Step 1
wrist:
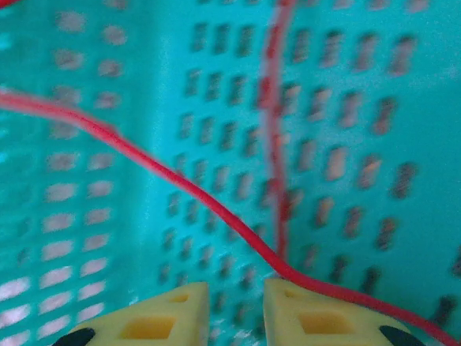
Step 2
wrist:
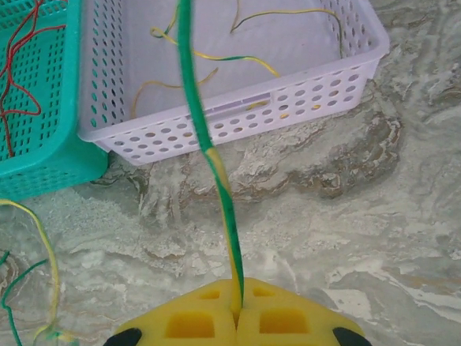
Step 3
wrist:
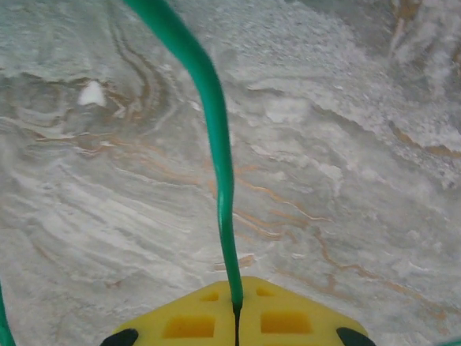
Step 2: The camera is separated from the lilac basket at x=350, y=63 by 22.4 centimeters.
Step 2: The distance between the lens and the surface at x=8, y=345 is 27.9 centimeters.
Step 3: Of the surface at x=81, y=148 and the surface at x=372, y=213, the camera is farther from the surface at x=81, y=148.
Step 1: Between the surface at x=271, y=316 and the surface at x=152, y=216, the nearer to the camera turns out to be the surface at x=271, y=316.
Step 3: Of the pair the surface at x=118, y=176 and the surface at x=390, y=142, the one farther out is the surface at x=118, y=176.
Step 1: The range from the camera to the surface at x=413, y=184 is 7.6 centimeters.
